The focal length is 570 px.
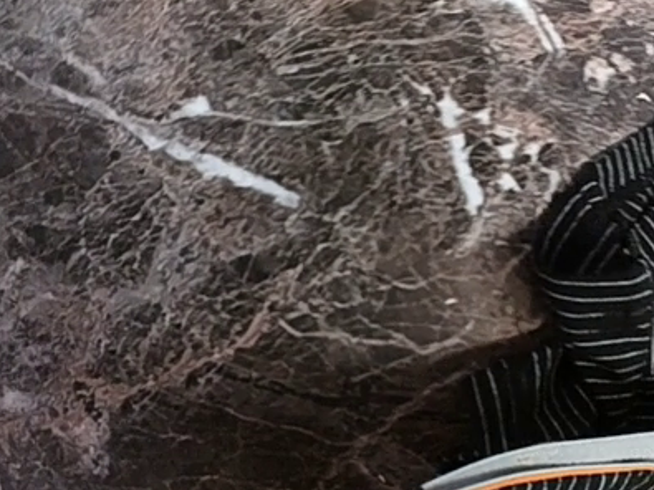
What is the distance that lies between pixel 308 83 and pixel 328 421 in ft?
0.325

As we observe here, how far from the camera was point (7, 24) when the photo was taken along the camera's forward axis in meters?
0.156

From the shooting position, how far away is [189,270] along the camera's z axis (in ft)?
0.504

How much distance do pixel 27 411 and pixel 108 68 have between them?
0.102 m

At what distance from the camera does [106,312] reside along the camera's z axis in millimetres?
148

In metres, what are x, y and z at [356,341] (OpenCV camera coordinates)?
(0.008, 0.027, 0.157)

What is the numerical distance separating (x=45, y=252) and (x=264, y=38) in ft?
0.300

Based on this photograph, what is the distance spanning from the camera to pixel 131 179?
15.5cm

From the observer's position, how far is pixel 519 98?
180mm

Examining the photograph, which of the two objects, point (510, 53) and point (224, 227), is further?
point (510, 53)

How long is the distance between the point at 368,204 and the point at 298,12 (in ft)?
0.219

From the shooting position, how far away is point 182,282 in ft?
0.501

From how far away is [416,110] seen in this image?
173 millimetres

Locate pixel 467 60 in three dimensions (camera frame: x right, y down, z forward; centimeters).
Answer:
(4.6, -6.2, 17.9)

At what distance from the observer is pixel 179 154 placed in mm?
159

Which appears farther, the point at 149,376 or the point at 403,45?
the point at 403,45

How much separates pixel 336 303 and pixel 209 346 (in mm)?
37

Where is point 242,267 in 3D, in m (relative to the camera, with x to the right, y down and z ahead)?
(-0.023, 0.006, 0.156)

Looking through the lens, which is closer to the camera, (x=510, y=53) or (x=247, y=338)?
(x=247, y=338)

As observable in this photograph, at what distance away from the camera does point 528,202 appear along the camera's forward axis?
6.82 inches

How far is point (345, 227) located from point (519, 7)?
4.22 inches
